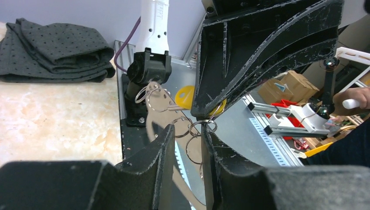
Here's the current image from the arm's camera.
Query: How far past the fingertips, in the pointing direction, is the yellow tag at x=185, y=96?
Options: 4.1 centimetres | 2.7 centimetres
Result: 2.7 centimetres
